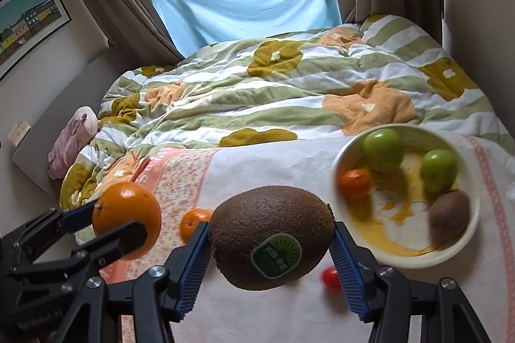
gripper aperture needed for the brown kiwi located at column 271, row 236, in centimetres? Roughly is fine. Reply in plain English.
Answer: Edge to edge, the brown kiwi located at column 271, row 236 spans 6 cm.
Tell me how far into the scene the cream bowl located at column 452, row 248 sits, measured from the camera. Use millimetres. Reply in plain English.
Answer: The distance from the camera to the cream bowl located at column 452, row 248 is 169 mm.
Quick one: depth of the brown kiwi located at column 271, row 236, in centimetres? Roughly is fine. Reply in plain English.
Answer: The brown kiwi located at column 271, row 236 appears at a camera distance of 9 cm.
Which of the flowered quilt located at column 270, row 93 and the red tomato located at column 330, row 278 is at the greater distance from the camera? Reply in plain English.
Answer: Of the two, the flowered quilt located at column 270, row 93 and the red tomato located at column 330, row 278, the farther is the flowered quilt.
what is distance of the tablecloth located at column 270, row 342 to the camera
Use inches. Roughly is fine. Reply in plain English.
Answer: Along the camera's viewing axis, the tablecloth located at column 270, row 342 is 8 in out.
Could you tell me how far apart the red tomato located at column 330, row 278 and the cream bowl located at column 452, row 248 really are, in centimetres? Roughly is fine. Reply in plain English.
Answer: The estimated distance from the cream bowl located at column 452, row 248 to the red tomato located at column 330, row 278 is 14 cm.
